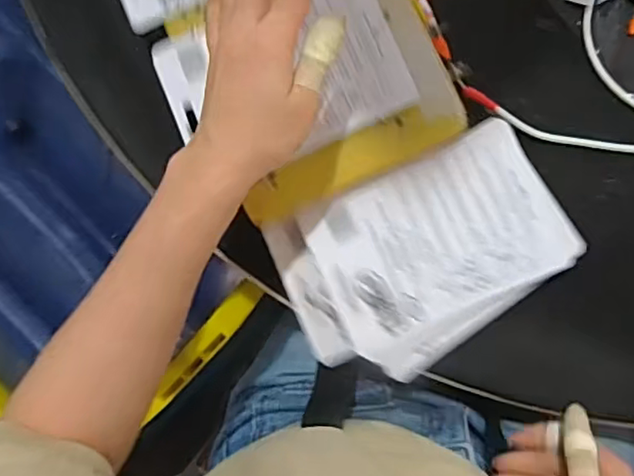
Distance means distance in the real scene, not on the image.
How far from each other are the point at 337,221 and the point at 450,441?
0.567ft

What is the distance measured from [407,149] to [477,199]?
0.199 ft

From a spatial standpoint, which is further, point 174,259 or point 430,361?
point 430,361

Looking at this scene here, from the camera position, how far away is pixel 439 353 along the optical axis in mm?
439

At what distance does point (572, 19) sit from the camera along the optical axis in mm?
413

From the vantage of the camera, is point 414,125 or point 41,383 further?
point 414,125

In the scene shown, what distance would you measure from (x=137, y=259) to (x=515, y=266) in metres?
0.250

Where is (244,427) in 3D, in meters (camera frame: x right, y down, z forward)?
(-0.058, 0.154, 0.526)

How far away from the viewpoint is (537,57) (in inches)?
16.57

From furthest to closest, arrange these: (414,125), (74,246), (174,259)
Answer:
(74,246)
(414,125)
(174,259)

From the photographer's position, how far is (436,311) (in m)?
0.421

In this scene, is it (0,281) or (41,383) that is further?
(0,281)

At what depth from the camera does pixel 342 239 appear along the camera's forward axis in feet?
1.400

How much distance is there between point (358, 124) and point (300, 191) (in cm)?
6.3

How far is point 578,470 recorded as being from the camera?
0.410m

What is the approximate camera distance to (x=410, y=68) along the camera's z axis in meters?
0.394

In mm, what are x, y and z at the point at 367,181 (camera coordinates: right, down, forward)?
(37, -42, 418)

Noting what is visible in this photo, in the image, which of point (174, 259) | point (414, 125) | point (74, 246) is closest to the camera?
point (174, 259)

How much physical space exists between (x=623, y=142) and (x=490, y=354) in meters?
0.192

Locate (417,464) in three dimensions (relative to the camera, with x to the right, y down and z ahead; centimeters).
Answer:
(5.8, 12.5, 35.3)

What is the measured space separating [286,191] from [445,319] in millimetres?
143

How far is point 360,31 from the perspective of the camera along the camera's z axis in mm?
397

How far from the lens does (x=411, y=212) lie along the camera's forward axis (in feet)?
1.378
